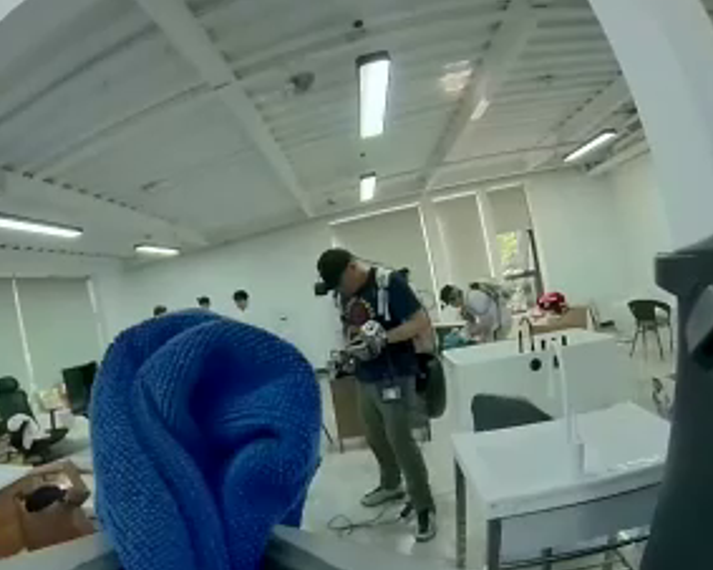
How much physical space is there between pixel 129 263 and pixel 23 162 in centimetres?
266.4

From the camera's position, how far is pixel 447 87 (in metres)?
3.408

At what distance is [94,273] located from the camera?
4354mm

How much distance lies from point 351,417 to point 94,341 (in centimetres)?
385.1

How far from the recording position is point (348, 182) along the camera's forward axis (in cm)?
523.6

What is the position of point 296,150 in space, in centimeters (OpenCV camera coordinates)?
(-57.3, -142.1, 395.9)

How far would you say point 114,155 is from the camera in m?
2.679

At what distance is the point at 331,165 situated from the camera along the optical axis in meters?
4.664

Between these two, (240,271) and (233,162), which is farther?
(240,271)

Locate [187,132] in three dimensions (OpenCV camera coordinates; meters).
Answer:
(-1.276, -1.284, 2.806)

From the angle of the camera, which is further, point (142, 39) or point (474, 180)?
point (474, 180)

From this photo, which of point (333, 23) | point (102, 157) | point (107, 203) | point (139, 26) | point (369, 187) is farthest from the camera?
point (369, 187)

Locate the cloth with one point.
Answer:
[192, 540]

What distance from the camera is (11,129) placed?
1777 millimetres

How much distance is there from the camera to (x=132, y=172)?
10.277ft

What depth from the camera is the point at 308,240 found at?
5389 millimetres

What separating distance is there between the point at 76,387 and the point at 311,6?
16.642ft

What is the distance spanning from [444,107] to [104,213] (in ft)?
12.117
